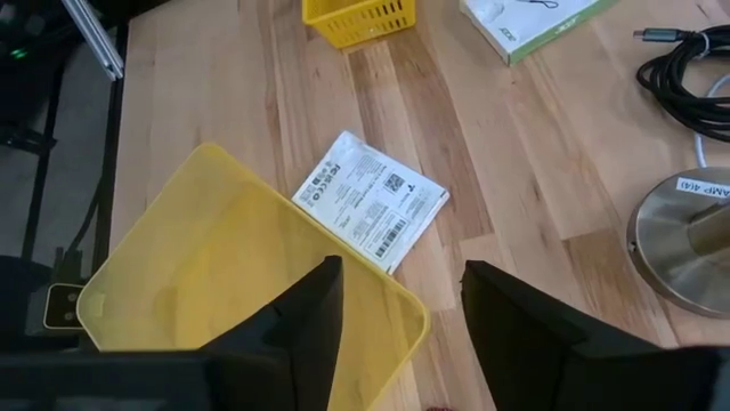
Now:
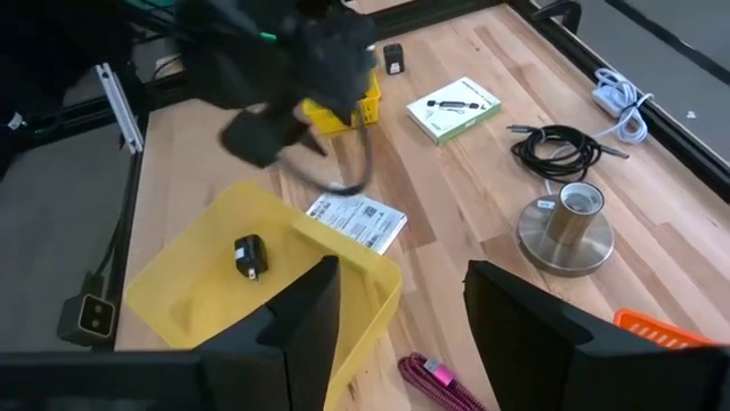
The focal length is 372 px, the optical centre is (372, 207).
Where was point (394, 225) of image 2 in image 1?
[428, 206]
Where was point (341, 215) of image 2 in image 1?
[354, 186]
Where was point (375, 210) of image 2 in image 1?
[403, 181]
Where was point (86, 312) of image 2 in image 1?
[52, 306]
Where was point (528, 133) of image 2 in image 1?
[676, 42]
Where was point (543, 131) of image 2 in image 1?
[707, 39]
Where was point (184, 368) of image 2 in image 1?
on the gripper
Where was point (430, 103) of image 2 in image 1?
out of view
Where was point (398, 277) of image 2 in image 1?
[424, 318]
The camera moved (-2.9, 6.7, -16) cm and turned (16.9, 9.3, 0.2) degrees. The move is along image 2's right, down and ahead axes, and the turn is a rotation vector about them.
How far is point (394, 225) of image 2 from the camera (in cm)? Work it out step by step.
Same point in image 1: (428, 206)
Lens distortion: small
With the camera's turn undone = (428, 206) rotated by (-16.9, -9.3, -0.2) degrees = (368, 318)
Disparity in y = 318 - 225 = 93 px
Pixels from centre = 318 - 207 = 111 px
Depth = (focal length * move down - pixels from centre * move ahead) / disparity = (372 * 6.7 - 111 * (-16)) / 93 = (2492.4 - (-1776)) / 93 = 4268.4 / 93 = 45.9 cm
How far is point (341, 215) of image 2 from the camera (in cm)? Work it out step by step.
Same point in image 1: (354, 186)
Lens distortion: small
With the camera's turn undone = (354, 186) rotated by (-16.9, -9.3, -0.2) degrees = (291, 299)
Disparity in y = 299 - 215 = 84 px
Pixels from centre = 299 - 207 = 92 px
Depth = (focal length * move down - pixels from centre * move ahead) / disparity = (372 * 6.7 - 92 * (-16)) / 84 = (2492.4 - (-1472)) / 84 = 3964.4 / 84 = 47.2 cm
